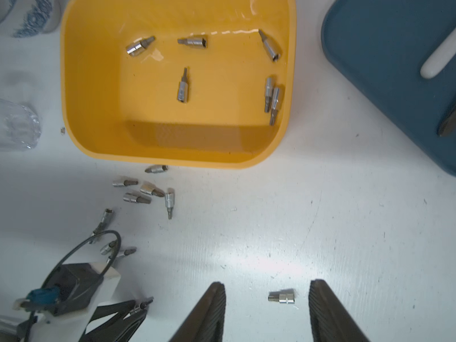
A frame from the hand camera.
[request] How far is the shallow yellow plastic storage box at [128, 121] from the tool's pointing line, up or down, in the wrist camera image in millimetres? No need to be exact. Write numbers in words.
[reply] up by thirty-three millimetres
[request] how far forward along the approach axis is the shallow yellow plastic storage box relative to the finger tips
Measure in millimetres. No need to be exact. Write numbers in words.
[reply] two hundred four millimetres
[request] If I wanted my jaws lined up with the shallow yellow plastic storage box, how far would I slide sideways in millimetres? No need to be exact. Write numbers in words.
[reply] left by one hundred seventy-two millimetres
